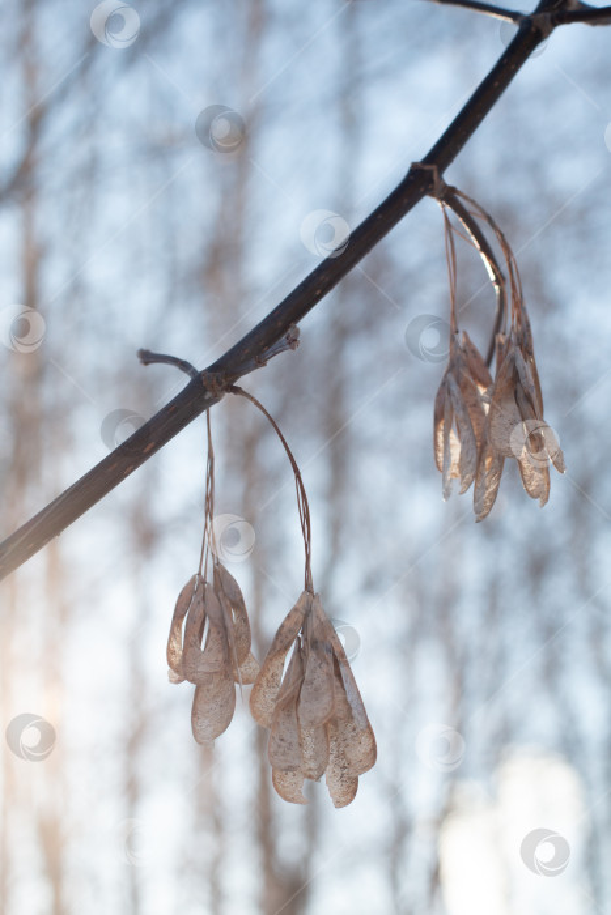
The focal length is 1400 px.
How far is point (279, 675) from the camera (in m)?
0.313
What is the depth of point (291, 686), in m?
0.303
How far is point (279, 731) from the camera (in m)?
0.299
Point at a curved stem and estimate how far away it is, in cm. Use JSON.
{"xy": [487, 262], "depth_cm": 32.3}
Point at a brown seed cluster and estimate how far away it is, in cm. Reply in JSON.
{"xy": [483, 398], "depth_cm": 32.4}
